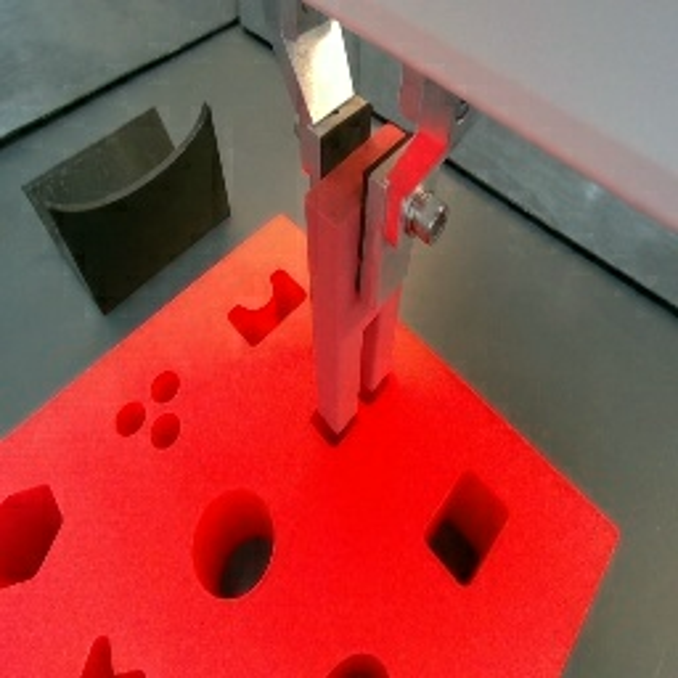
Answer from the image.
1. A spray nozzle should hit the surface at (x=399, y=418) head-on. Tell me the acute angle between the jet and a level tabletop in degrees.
89°.
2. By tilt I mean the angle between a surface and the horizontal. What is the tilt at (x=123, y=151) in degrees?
54°.
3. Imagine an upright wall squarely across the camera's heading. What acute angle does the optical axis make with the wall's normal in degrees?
52°.
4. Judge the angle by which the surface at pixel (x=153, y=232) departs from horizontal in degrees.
90°.
